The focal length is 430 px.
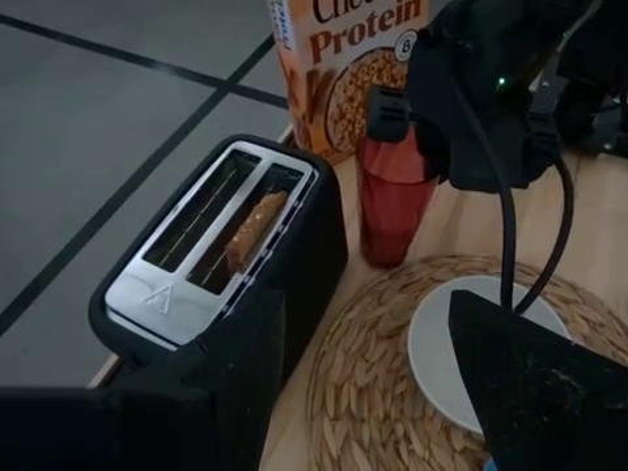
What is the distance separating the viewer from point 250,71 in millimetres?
2204

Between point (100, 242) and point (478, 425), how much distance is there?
1.625 meters

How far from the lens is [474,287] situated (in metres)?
0.420

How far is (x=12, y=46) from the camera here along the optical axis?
99.39 inches

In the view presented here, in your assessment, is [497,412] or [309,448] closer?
[497,412]

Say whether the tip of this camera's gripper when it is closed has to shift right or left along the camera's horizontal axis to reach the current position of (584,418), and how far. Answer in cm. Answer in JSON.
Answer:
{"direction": "right", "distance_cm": 2.2}

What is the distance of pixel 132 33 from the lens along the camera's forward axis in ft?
8.222

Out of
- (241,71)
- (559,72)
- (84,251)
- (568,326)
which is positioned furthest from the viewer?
(241,71)

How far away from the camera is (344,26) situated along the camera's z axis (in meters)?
0.490

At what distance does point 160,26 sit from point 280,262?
265.6cm

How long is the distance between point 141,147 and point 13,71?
1084 millimetres

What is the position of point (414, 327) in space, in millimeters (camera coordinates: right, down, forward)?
(96, 88, 400)

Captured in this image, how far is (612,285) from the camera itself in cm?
48.7

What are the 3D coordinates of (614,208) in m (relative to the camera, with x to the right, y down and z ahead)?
(0.408, -0.037, 0.549)

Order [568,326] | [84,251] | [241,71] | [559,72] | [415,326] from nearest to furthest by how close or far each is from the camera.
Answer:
[415,326] < [568,326] < [559,72] < [84,251] < [241,71]

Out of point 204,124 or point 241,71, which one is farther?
point 241,71

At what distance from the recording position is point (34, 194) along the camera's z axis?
72.28 inches

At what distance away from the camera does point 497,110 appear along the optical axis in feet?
0.992

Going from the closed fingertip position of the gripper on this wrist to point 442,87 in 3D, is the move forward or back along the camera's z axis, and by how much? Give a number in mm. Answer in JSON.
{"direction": "forward", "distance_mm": 156}

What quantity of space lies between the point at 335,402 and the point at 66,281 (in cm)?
145.6

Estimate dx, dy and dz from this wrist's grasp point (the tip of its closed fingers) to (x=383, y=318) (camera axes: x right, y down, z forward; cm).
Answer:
(6.5, 7.6, 37.6)

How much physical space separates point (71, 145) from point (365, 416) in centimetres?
203.7

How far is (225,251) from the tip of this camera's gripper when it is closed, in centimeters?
25.6

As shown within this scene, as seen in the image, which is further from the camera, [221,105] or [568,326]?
[221,105]

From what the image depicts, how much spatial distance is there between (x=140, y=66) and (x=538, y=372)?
8.581ft

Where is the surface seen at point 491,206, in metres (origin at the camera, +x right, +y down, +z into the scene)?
(0.245, -0.041, 0.571)

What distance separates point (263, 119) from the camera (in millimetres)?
1974
